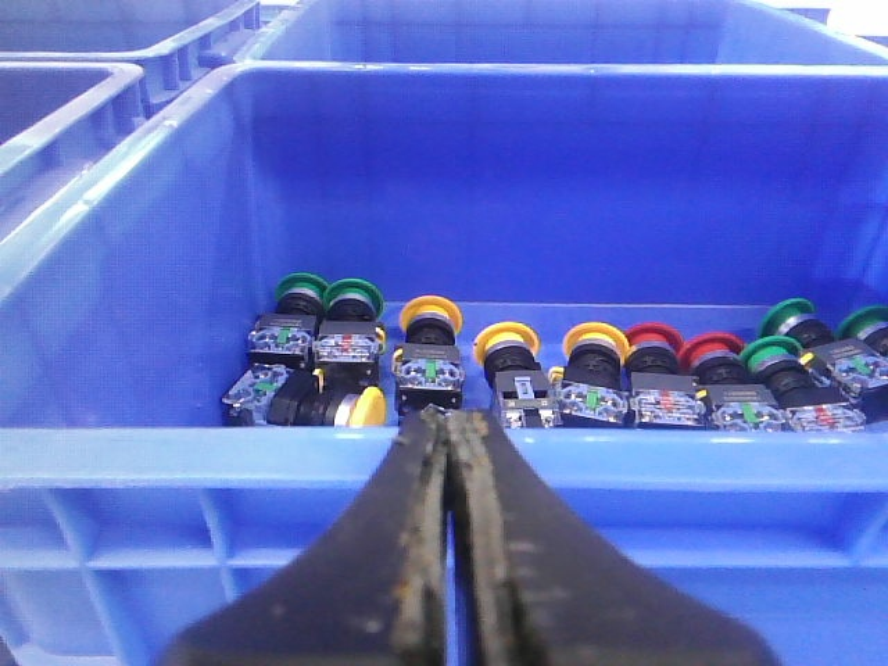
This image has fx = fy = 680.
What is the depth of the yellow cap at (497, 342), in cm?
38.1
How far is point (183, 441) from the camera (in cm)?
13.4
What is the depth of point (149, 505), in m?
0.14
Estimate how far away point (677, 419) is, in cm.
34.2
